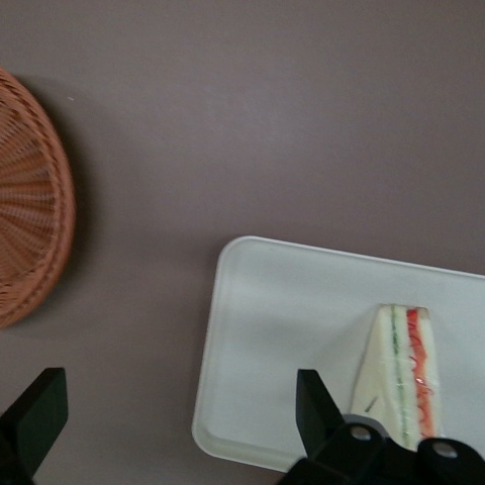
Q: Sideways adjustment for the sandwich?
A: 18.7 cm to the right
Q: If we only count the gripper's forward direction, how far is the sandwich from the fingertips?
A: 18.3 cm
